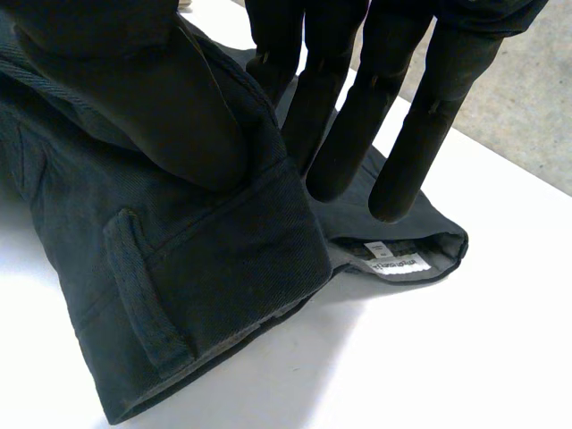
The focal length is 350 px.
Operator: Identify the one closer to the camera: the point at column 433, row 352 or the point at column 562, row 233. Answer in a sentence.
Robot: Of the point at column 433, row 352 and the point at column 562, row 233, the shallower in depth is the point at column 433, row 352.
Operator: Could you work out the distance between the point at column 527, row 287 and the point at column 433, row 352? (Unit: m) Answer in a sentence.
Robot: The vector from the point at column 527, row 287 to the point at column 433, row 352 has a length of 0.159 meters.
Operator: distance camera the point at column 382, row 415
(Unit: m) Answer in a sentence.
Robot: The camera is separated from the point at column 382, row 415 by 0.175 meters.
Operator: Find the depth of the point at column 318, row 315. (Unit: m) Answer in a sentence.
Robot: Along the camera's viewing axis, the point at column 318, row 315 is 0.208 meters out.
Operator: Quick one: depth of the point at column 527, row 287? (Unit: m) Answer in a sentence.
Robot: Along the camera's viewing axis, the point at column 527, row 287 is 0.313 meters out.
